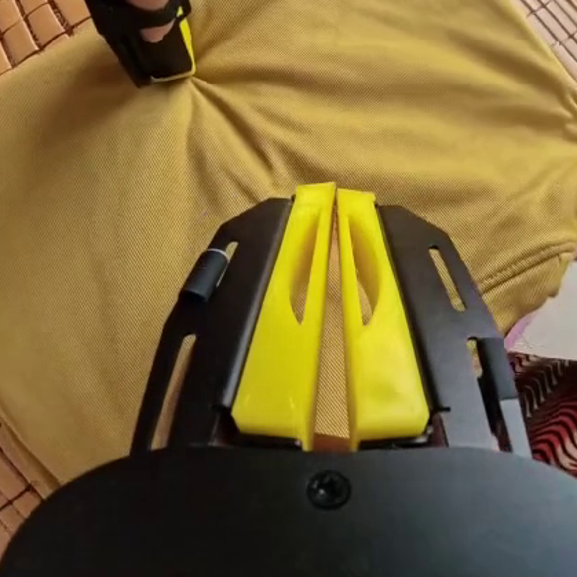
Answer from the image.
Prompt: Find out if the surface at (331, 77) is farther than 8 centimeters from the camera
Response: yes

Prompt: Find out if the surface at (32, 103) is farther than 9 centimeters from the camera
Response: yes

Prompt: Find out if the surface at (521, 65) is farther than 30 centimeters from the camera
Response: no

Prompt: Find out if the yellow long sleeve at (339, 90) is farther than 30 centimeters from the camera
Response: no

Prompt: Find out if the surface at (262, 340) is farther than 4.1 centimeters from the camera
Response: yes

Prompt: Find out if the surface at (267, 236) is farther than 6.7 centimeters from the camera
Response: yes

